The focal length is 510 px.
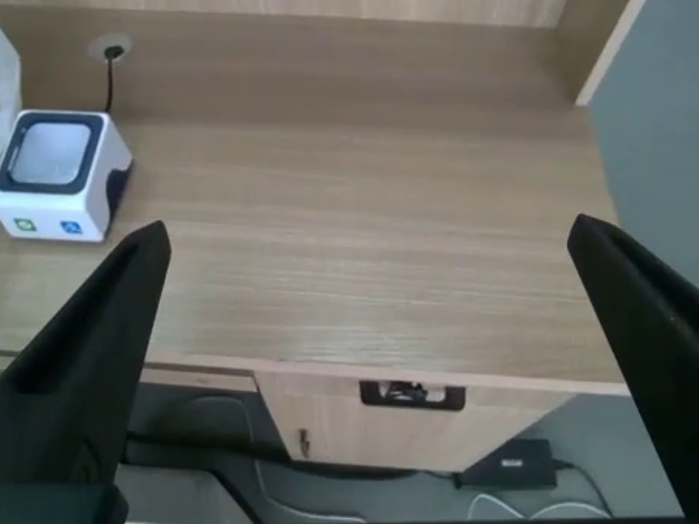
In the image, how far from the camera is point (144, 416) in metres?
1.05

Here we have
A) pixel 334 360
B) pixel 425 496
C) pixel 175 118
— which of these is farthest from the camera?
pixel 425 496

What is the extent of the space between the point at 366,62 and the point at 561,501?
916 mm

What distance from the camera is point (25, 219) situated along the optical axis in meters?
0.46

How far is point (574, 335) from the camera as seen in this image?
1.516ft

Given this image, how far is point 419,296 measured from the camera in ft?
1.54

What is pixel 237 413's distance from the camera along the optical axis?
3.456 feet

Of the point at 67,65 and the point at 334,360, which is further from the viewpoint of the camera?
the point at 67,65

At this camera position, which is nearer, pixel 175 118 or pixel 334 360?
pixel 334 360

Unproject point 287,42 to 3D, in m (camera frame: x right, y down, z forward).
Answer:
(-0.079, -0.276, 0.632)

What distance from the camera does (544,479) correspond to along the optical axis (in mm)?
998

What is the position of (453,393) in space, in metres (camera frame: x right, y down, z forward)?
(0.104, 0.132, 0.519)

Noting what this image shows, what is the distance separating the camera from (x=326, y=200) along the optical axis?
515 millimetres

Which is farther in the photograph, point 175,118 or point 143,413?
point 143,413

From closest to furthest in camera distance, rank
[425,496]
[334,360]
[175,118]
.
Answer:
[334,360], [175,118], [425,496]

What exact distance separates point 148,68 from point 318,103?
21.2 centimetres

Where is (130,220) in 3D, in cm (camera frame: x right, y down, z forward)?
(-21.7, -4.1, 49.3)

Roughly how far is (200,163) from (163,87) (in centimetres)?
12.9

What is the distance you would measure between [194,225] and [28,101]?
0.896 feet

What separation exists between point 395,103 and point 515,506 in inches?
32.82

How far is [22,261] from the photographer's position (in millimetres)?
466

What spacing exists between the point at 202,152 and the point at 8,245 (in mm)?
209

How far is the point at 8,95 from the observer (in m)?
0.50
